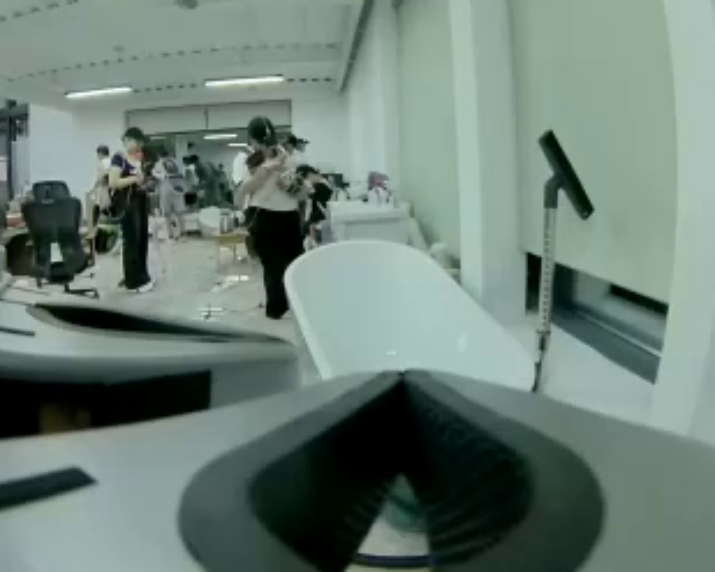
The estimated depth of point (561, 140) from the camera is 0.89 meters.
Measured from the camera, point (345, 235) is 2.24 meters away.
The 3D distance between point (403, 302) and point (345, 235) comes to 0.80 meters.
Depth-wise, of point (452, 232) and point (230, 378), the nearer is point (230, 378).
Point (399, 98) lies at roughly 2.73 meters from the camera.
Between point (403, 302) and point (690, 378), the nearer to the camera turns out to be point (690, 378).
